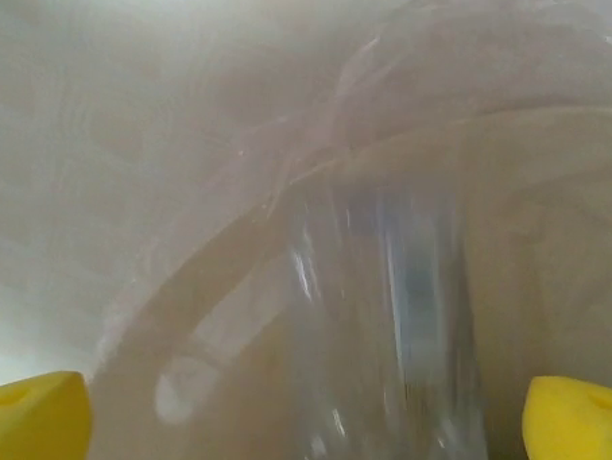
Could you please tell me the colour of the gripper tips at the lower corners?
Bright yellow
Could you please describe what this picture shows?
A blurry close-up shows a shiny, see-through item between two gripper tips, above a beige, round-edged container lined with clear plastic, with a pale patterned surface beside it.
How far is the filmy-lined round bin at 163,327 from where the picture was taken (inches)? Tell me briefly.
Maybe 7.8 inches.
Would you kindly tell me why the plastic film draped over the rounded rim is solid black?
It isn't black; it's clear and see-through.
Estimate the distance from the camera to the surface at 577,47. I need it in inches. Answer in a sentence.
I'd estimate 7.0 inches.
Along the viewing direction, how far away is the surface at 333,41 (inches)? Answer in a sentence.
Its depth is about 7.6 inches.
